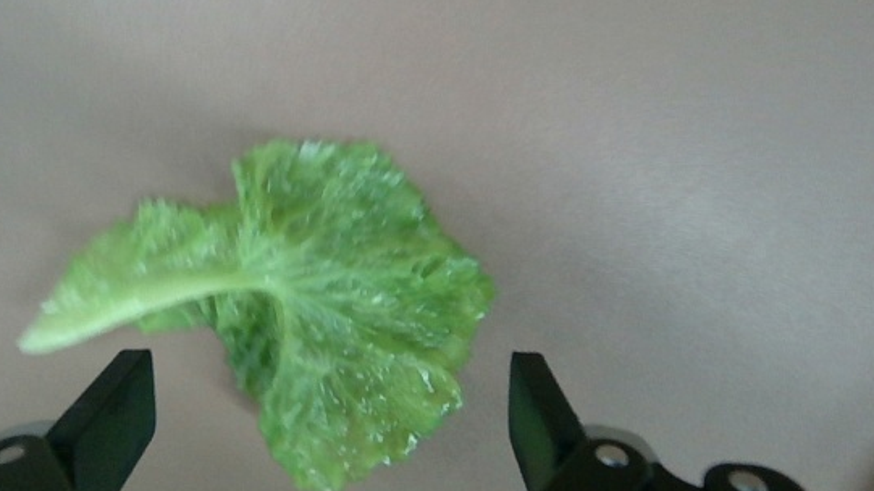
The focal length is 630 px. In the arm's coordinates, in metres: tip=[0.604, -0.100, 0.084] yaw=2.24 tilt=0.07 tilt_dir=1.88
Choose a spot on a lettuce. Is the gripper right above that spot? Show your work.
Lettuce: pixel (319, 299)
Going straight down, the gripper lands at: (331, 291)
Offset right in the image ≈ -0.005 m
Offset up in the image ≈ -0.003 m
Image right, in the arm's axes = (cos(yaw), sin(yaw)) = (cos(2.24), sin(2.24)) = (-0.620, 0.784)
Image up, in the arm's axes = (-sin(yaw), cos(yaw)) = (-0.784, -0.620)
Move = offset right × image right + offset up × image up = -0.005 × (-0.620, 0.784) + (-0.003) × (-0.784, -0.620) = (0.005, -0.002) m
Goal = tip + move = (0.604, -0.100) + (0.005, -0.002) = (0.609, -0.102) m
Distance to move = √(0.005² + (-0.002)²) = 0.005 m
Lined up (within 0.02 m)? 0.005 < 0.02, so yes
